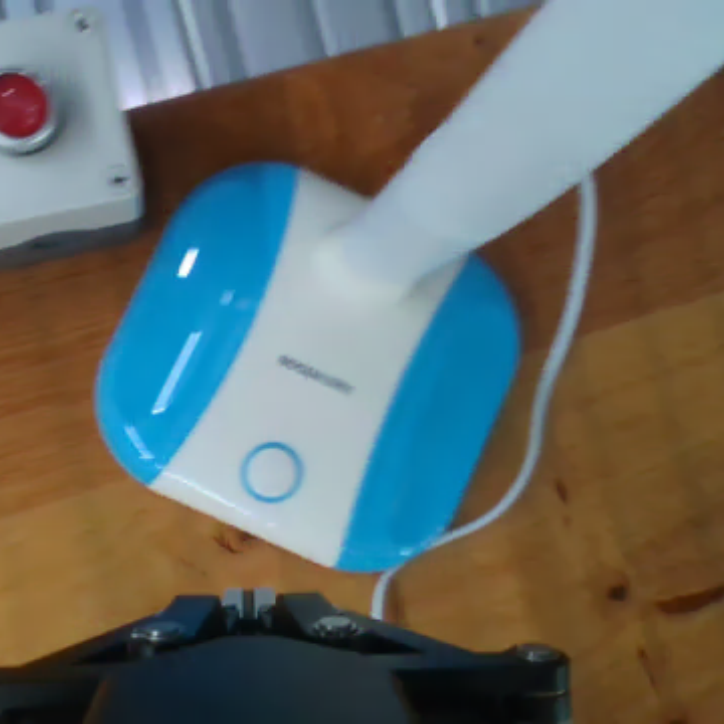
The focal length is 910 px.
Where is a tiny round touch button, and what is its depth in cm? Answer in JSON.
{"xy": [270, 465], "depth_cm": 38.7}
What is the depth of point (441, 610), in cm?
42.4
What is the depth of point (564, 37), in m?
0.18
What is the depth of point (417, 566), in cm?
42.4
